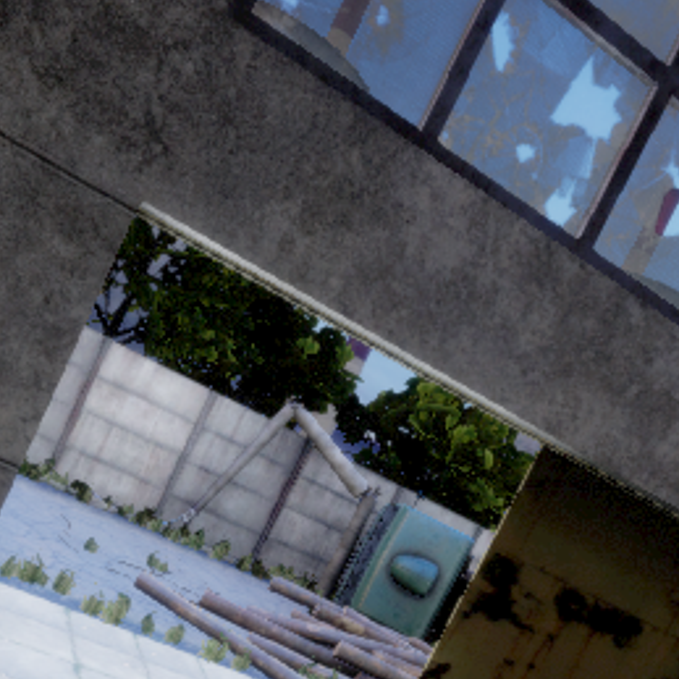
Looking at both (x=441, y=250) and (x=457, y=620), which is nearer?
(x=441, y=250)

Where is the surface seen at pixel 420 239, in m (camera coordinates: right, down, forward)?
(0.40, -0.46, 4.63)

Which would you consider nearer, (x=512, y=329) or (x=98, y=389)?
(x=512, y=329)

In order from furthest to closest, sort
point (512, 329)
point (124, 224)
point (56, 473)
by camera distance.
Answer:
point (56, 473), point (512, 329), point (124, 224)

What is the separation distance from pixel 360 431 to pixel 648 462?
2285 cm

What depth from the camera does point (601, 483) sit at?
17.6 ft

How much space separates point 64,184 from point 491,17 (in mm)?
2314

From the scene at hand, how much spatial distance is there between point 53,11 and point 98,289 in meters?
1.16

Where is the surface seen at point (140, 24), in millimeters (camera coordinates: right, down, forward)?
(-911, -1341, 4106)

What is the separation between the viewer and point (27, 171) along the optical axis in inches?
155

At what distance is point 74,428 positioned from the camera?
66.1ft

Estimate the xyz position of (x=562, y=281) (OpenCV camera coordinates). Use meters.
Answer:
(1.20, -0.26, 4.94)

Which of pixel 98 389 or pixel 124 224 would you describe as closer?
pixel 124 224

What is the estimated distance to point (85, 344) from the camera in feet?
66.7

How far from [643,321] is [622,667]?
2.30 meters

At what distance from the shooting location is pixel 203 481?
2126 centimetres

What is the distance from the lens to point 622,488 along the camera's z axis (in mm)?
5370

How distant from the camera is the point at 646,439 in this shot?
520 centimetres

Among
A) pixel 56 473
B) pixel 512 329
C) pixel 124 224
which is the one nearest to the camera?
pixel 124 224

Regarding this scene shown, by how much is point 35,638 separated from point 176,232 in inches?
262

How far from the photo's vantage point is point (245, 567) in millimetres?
20185

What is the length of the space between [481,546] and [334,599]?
5.98m

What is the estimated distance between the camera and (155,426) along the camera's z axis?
20.9 meters
